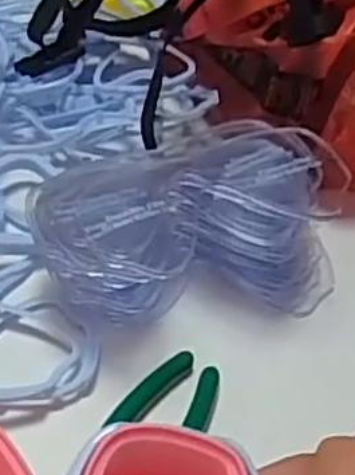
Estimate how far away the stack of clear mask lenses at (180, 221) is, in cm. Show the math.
Endpoints: (31, 232), (318, 215)
Physical size ≈ 15.1 cm
Size in the image = √((318 - 31)² + (232 - 215)²) = 288 px
Focal length ≈ 810 px
Depth = focal length × physical size / size in the image = 810 × 15.1 / 288 = 42.5 cm
